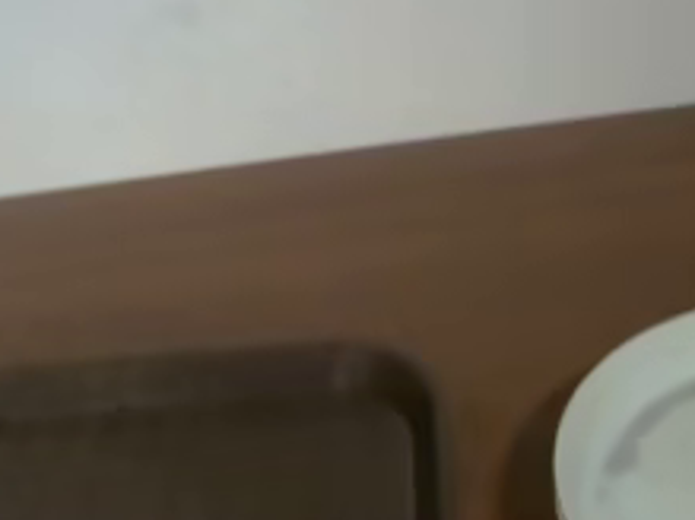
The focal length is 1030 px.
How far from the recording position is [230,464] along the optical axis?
0.38m

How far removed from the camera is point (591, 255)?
47.3 centimetres

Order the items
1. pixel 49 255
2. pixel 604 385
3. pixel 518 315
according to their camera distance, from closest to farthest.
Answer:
pixel 604 385 → pixel 518 315 → pixel 49 255

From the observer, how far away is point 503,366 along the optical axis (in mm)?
410

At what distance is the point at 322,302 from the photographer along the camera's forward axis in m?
0.47

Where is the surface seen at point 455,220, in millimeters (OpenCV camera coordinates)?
(54, -20, 521)

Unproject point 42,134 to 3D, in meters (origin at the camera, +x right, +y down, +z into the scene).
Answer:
(-0.182, -0.075, 0.608)

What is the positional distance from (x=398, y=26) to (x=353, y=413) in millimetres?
267

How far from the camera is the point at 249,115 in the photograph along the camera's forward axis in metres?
0.60

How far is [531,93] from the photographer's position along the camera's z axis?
600mm

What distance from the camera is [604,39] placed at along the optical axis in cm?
58.4

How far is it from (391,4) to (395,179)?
0.10 m

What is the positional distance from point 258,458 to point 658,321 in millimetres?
171

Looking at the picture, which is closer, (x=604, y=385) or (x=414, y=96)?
(x=604, y=385)

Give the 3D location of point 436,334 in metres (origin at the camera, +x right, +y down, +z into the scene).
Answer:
(0.037, 0.031, 0.436)

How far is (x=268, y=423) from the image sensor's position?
0.40 meters

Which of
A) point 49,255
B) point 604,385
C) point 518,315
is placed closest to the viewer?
point 604,385

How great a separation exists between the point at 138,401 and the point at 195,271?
4.21 inches

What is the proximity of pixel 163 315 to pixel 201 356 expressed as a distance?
0.206 ft

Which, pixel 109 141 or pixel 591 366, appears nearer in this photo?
pixel 591 366

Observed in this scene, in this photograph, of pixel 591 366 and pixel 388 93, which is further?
pixel 388 93

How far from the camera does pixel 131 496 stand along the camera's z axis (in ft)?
1.21

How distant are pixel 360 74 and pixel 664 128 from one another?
0.17 meters
